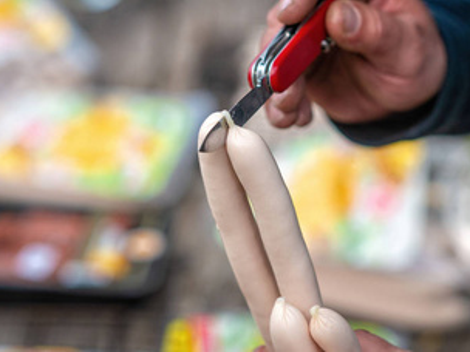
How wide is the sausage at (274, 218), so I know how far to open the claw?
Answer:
about 1.0 inches
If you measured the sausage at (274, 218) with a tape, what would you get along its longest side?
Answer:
about 5.3 inches
